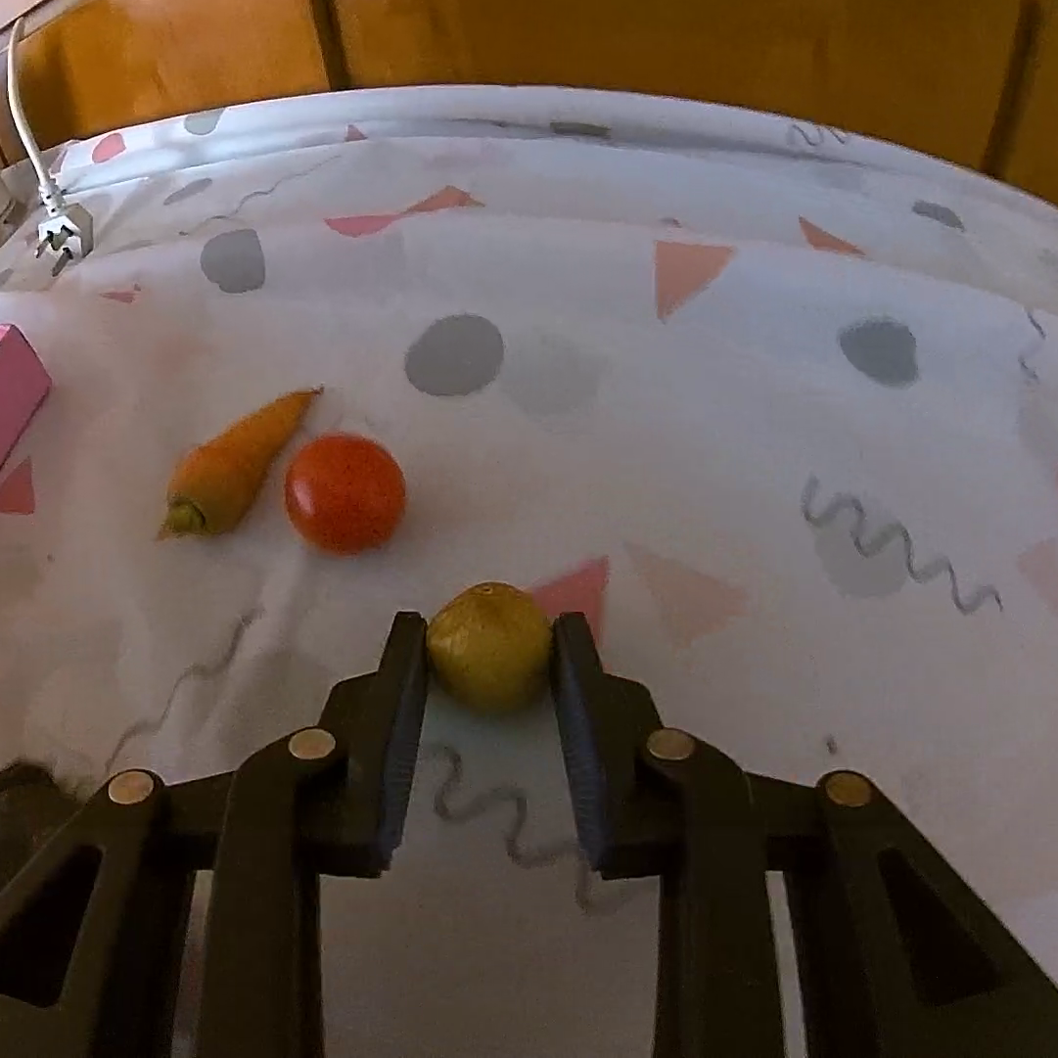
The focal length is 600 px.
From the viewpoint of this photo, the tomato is 13 cm away.
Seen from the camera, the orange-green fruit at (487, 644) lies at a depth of 11 cm.
